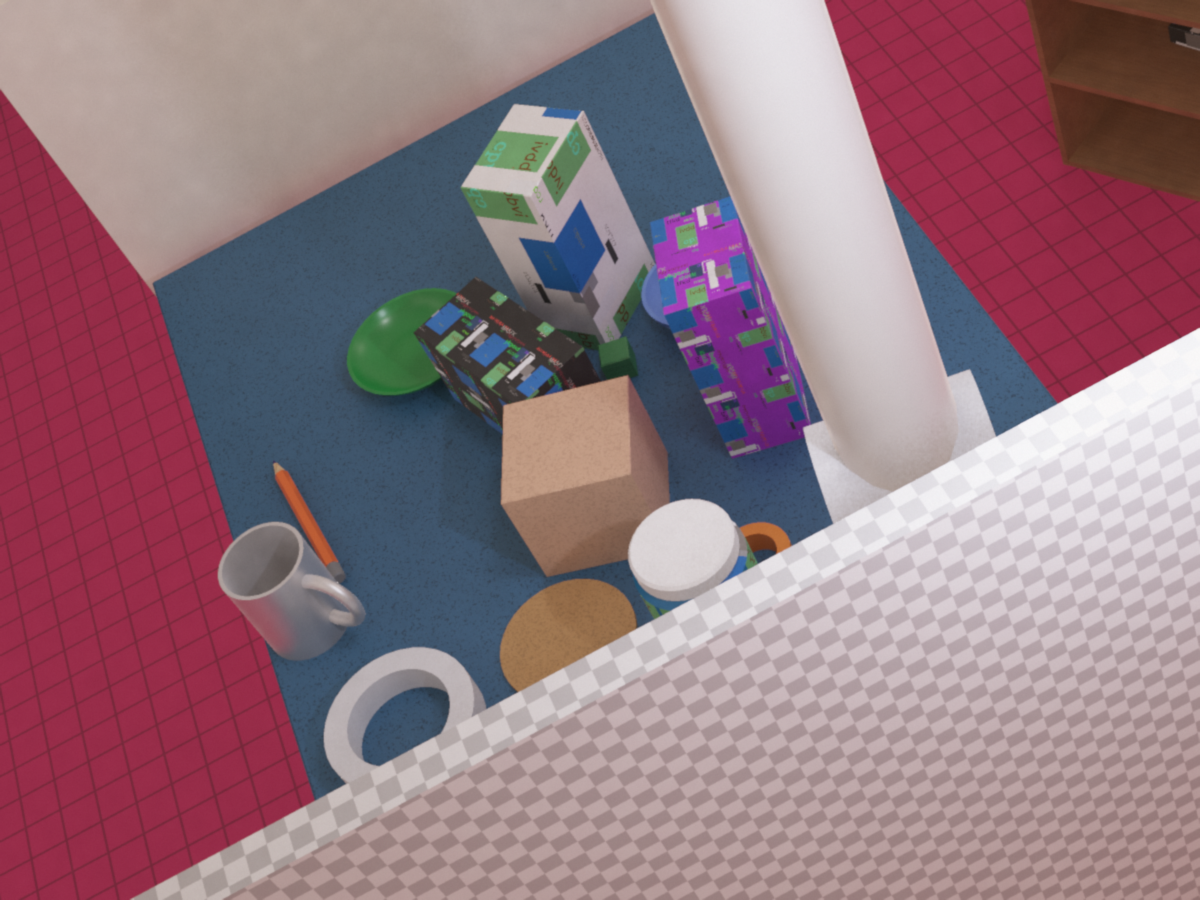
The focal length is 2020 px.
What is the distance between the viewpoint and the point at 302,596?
1422 millimetres

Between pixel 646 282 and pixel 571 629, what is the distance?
29.9 centimetres

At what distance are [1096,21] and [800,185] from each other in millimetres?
1797

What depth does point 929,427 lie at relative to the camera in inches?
42.71

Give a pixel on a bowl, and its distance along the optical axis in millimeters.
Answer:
(394, 345), 1632 millimeters

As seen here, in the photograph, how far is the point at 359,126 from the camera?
5.895 feet

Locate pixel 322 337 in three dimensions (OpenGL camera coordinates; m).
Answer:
(-0.230, 0.093, -1.674)

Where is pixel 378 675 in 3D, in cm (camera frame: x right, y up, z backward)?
(-15.3, -15.6, -140.1)

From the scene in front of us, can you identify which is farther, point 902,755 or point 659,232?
point 659,232

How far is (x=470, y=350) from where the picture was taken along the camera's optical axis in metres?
1.483

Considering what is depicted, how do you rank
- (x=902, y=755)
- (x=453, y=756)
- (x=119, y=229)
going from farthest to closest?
(x=119, y=229) → (x=902, y=755) → (x=453, y=756)

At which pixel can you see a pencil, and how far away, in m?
(308, 523), 1.533 m

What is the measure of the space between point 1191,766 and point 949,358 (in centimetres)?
55.2

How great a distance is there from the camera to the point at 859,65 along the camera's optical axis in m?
2.934

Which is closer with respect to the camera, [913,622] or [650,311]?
[913,622]

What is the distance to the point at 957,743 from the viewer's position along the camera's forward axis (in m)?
0.843

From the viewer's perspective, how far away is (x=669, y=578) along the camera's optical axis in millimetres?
1229

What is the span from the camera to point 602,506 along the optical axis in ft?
4.506

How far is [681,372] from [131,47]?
1.797 feet
